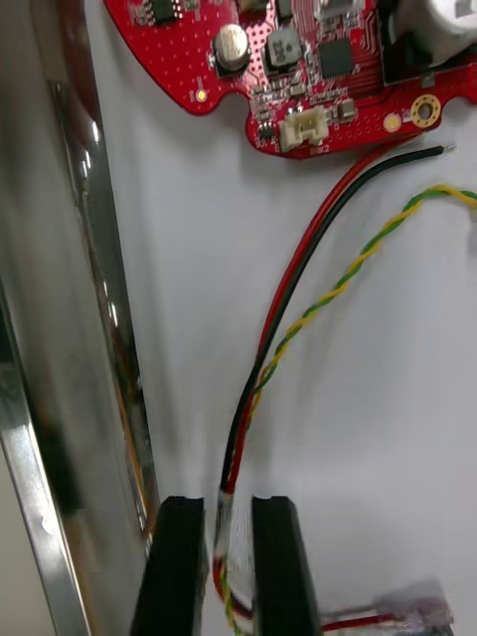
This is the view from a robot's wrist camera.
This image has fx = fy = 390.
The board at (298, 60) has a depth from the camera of 0.074 metres.
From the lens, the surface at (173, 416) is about 0.116 metres away.
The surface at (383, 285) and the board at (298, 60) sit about 0.053 metres from each other.
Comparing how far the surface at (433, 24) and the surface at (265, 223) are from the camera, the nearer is the surface at (433, 24).
